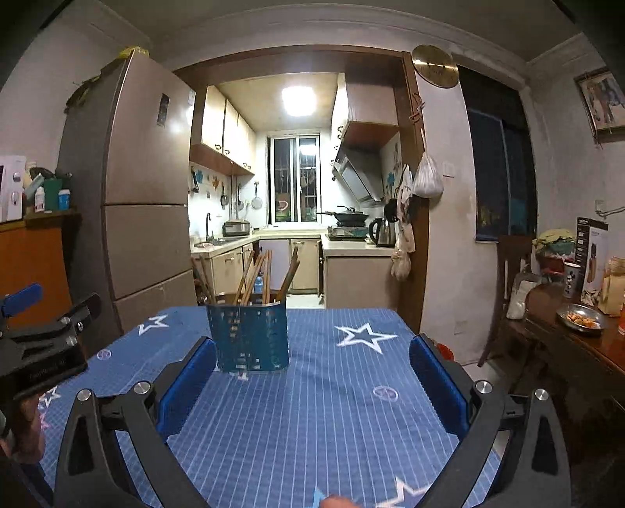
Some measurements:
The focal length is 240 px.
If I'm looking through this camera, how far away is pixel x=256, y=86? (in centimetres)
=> 181.3cm
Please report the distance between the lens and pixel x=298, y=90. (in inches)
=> 77.2in
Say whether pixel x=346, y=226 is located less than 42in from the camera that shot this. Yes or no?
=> no
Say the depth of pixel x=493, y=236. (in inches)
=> 49.9in
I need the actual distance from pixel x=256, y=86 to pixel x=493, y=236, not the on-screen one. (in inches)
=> 94.6in
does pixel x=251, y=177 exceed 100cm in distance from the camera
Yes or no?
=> yes
